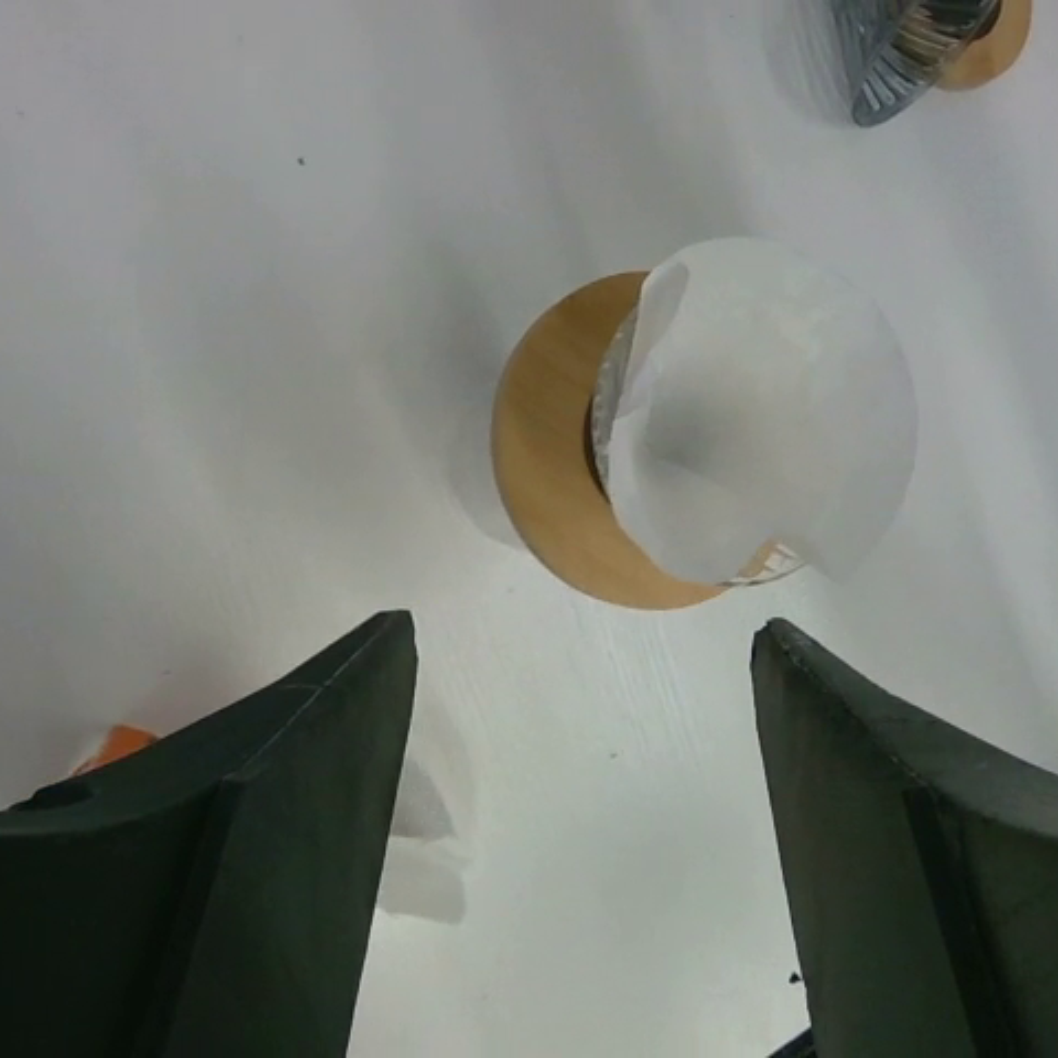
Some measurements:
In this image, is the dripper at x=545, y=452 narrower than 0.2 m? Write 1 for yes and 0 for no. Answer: 1
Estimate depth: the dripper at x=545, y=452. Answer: ~29.2 cm
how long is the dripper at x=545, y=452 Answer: ~13.3 cm
